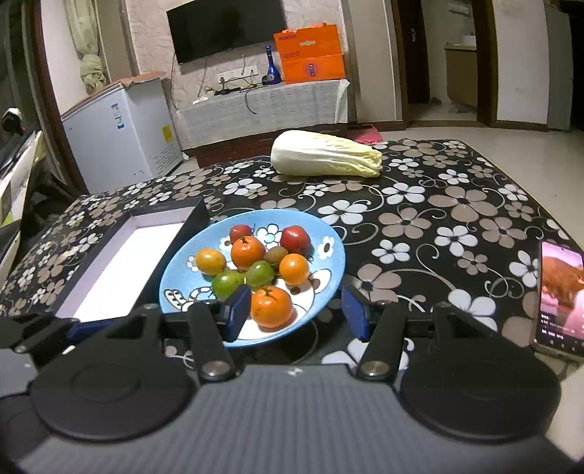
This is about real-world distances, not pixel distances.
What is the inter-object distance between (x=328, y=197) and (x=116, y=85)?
73.34 inches

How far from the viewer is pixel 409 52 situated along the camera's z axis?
2.595m

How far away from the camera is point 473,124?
2.095 meters

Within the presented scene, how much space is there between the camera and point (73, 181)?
1.815 metres

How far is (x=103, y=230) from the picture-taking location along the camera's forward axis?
0.488 m

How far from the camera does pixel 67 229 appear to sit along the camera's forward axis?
1.764 ft

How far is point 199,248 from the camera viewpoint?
1.099 feet

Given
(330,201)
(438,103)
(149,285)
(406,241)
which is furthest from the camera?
(438,103)

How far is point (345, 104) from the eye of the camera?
1.653 metres

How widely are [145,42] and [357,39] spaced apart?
5.971 feet

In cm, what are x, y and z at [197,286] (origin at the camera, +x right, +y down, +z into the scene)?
(-11.7, 7.4, 29.9)

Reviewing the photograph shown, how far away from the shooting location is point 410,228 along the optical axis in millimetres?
334

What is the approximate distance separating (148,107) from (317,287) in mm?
2130

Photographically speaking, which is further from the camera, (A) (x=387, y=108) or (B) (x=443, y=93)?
(B) (x=443, y=93)

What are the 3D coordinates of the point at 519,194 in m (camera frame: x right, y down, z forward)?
(0.380, -0.051, 0.346)

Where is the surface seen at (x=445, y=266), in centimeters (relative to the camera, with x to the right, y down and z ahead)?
(16.7, 4.8, 26.9)

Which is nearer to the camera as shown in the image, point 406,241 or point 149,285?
point 149,285

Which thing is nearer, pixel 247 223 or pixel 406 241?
pixel 406 241

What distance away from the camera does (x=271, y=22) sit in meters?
1.666

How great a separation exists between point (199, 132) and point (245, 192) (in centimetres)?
161.3

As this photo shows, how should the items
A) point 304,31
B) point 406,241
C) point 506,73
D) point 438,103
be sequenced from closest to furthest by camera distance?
point 406,241 < point 304,31 < point 506,73 < point 438,103

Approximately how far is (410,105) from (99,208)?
3.184m

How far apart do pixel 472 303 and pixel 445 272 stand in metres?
0.051
